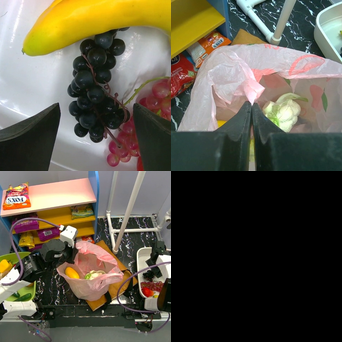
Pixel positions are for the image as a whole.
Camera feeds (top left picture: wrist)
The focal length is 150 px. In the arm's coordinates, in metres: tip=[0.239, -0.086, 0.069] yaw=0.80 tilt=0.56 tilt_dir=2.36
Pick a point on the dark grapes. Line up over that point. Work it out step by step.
Dark grapes: at (96, 93)
Going straight down, the gripper lands at: (96, 105)
Error right in the picture ≈ 0.000 m
Error up in the picture ≈ 0.013 m
Picture right, in the arm's axes = (cos(yaw), sin(yaw)) = (cos(0.80), sin(0.80)) = (0.697, 0.717)
Picture up, in the arm's axes = (-sin(yaw), cos(yaw)) = (-0.717, 0.697)
Move = error right * picture right + error up * picture up = 0.000 * (0.697, 0.717) + 0.013 * (-0.717, 0.697) = (-0.009, 0.009) m
Target = tip + move = (0.239, -0.086) + (-0.009, 0.009) = (0.230, -0.077) m
Length of the move = sqrt((-0.009)^2 + 0.009^2) = 0.013 m
Lined up before moving (within 0.02 m)? 0.013 < 0.02, so yes
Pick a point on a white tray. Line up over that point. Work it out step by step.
White tray: at (11, 71)
Going straight down, the gripper lands at: (96, 105)
Error right in the picture ≈ -0.103 m
Error up in the picture ≈ 0.026 m
Picture right, in the arm's axes = (cos(yaw), sin(yaw)) = (cos(0.80), sin(0.80)) = (0.697, 0.717)
Picture up, in the arm's axes = (-sin(yaw), cos(yaw)) = (-0.717, 0.697)
Move = error right * picture right + error up * picture up = -0.103 * (0.697, 0.717) + 0.026 * (-0.717, 0.697) = (-0.090, -0.056) m
Target = tip + move = (0.239, -0.086) + (-0.090, -0.056) = (0.149, -0.142) m
Length of the move = sqrt((-0.090)^2 + (-0.056)^2) = 0.106 m
Lined up before moving (within 0.02 m)? 0.106 >= 0.02, so no
